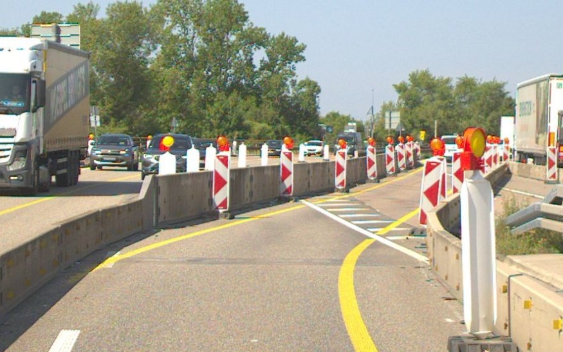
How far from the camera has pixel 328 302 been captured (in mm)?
19684

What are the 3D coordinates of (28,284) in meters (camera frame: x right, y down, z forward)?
(-2.10, 0.90, 18.32)

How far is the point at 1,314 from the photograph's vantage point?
53.7ft

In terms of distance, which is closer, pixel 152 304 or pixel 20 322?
pixel 20 322

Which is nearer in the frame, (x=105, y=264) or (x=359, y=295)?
(x=359, y=295)

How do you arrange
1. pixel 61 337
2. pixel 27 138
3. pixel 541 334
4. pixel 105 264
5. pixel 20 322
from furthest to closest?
pixel 27 138 → pixel 105 264 → pixel 20 322 → pixel 61 337 → pixel 541 334

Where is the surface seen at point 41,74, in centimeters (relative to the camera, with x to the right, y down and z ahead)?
(-609, -256, 5585)

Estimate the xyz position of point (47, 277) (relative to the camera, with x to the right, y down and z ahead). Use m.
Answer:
(-2.08, 0.90, 19.60)

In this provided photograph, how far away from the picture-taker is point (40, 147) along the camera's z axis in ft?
176

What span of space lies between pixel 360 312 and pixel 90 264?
6.71 m

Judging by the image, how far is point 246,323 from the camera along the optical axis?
17.5 metres

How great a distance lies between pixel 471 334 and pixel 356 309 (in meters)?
2.45

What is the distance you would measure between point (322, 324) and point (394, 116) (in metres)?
58.3

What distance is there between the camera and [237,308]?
1879 cm

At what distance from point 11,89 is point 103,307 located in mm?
37486

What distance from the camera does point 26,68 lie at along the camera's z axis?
53.9 metres

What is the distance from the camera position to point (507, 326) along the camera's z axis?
15053 mm

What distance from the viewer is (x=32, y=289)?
17975 mm

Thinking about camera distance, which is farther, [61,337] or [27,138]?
[27,138]

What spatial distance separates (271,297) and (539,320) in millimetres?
5756

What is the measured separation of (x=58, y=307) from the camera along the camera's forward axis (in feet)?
61.7

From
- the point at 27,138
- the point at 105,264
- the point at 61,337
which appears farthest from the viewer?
the point at 27,138

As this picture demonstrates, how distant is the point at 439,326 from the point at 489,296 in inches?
56.2
